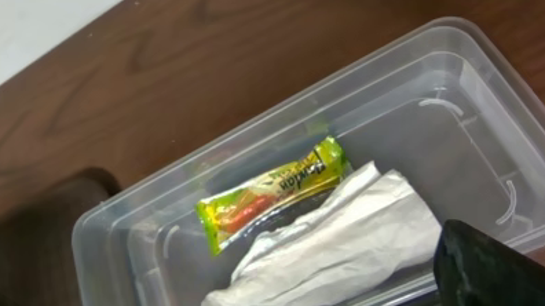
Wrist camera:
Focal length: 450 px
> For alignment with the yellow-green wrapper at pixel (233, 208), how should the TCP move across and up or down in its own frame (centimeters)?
right 1.8 cm, then down 16.6 cm
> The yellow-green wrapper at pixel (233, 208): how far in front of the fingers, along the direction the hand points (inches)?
8.8 in
